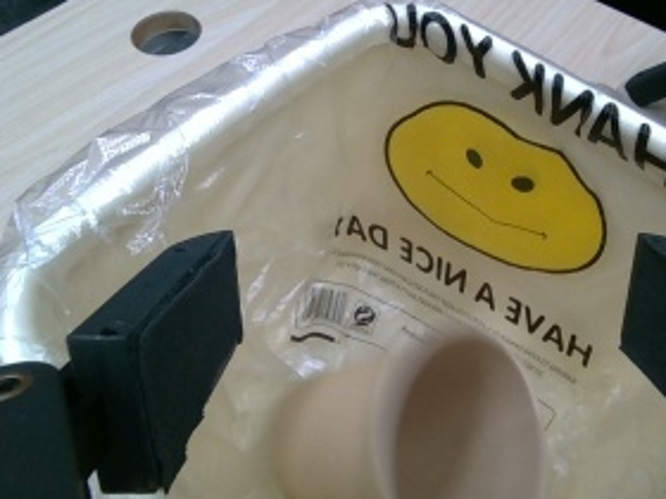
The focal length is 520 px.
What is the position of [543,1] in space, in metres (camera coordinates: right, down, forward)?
(0.167, -0.198, 0.390)

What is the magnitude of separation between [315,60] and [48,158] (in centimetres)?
23.9

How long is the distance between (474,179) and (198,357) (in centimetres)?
14.4

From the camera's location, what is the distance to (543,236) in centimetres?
19.4

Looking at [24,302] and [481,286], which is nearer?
[24,302]

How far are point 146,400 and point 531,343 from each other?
0.195 m

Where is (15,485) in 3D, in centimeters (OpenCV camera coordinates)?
(-3.0, 2.3, 5.3)

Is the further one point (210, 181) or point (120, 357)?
point (210, 181)

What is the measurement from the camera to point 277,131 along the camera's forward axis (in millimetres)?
166

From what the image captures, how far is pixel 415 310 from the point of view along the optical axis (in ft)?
0.801

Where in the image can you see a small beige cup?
(422, 440)

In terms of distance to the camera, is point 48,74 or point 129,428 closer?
point 129,428

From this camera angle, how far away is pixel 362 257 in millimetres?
248

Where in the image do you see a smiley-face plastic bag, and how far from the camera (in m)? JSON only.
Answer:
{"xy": [181, 146], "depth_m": 0.134}

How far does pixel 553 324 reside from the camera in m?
0.216

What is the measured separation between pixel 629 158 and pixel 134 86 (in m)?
0.318

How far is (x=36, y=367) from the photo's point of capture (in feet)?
0.230

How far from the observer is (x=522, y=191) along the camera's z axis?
0.613 ft

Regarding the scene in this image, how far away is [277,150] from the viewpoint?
6.84 inches
